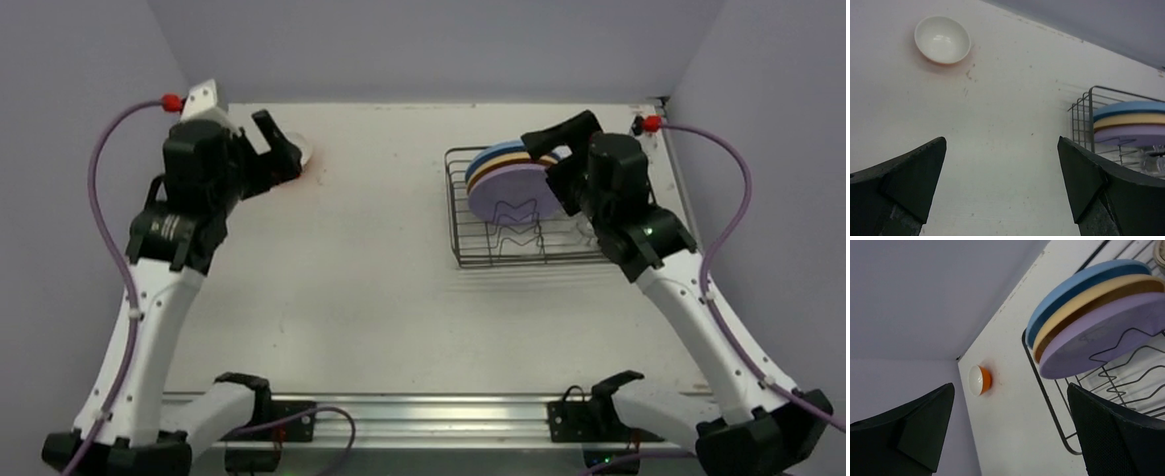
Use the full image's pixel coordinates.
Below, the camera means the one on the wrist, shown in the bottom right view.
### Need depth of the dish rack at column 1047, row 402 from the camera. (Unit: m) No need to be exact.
about 0.50 meters

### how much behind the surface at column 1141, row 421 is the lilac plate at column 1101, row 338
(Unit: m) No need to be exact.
about 0.20 meters

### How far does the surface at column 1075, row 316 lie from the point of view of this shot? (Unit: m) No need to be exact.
about 0.22 meters

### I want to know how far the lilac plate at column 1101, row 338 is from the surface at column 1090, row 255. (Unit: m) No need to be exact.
about 0.24 meters

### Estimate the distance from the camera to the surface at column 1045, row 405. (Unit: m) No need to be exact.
about 0.51 meters

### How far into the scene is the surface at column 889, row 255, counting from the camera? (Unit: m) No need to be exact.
about 0.45 meters

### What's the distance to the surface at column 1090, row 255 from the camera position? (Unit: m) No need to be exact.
about 0.41 meters

